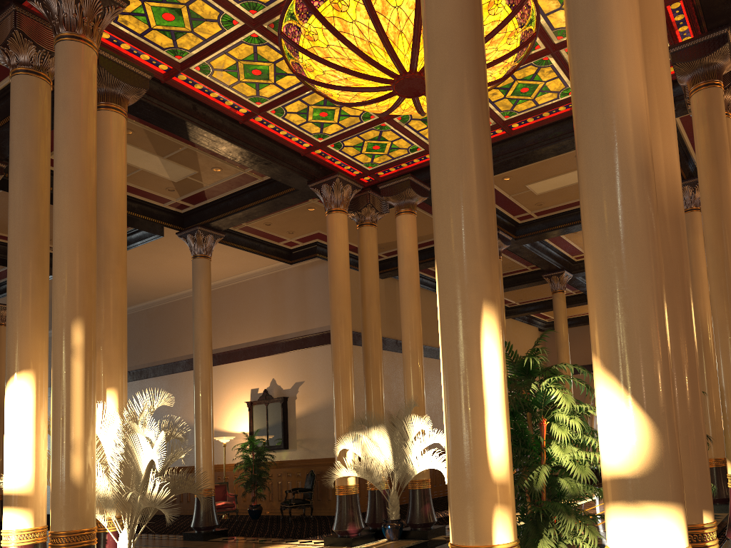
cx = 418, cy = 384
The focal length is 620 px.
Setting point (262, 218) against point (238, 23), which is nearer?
point (238, 23)

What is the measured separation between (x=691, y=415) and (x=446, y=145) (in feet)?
6.57

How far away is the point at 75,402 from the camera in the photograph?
17.5ft

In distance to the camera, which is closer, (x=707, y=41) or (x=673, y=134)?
(x=673, y=134)

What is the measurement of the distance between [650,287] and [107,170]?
623cm

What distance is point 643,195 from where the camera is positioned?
2.82m

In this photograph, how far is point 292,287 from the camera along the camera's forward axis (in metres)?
15.5

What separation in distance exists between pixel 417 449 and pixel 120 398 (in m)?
4.45

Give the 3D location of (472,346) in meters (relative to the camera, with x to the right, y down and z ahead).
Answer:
(0.30, -0.20, 3.20)

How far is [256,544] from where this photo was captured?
1031 cm

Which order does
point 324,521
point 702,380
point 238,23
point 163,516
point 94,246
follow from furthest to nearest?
point 163,516, point 324,521, point 702,380, point 238,23, point 94,246

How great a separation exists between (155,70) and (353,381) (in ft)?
16.4

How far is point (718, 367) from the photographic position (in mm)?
6973

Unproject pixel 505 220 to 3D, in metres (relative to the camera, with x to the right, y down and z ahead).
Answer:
(1.88, -3.50, 13.22)

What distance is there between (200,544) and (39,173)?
22.1 ft

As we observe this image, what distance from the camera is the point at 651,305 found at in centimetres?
277

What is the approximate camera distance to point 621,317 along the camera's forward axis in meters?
2.77

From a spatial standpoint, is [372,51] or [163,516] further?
[163,516]

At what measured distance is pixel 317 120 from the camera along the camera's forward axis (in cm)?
890

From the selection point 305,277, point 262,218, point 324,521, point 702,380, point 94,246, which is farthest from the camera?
point 305,277

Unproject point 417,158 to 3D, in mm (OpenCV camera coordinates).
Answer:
(-5, -3692, 10113)

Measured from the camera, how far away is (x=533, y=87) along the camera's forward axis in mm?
8402

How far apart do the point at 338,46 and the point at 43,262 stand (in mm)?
3745
